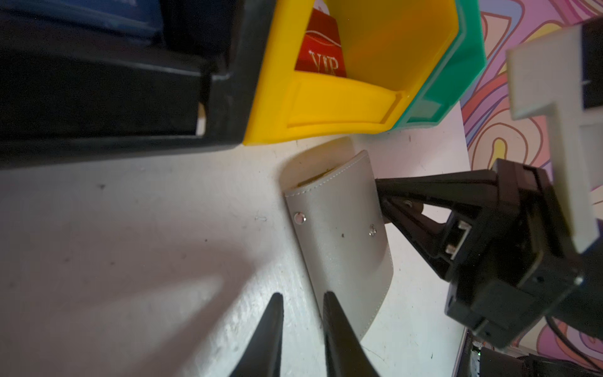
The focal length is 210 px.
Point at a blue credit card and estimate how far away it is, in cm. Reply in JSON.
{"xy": [133, 17], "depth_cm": 6.8}
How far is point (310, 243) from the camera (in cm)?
12.0
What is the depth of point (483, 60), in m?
0.198
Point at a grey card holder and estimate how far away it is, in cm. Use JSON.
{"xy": [334, 202], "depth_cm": 12.5}
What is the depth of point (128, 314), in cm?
7.6
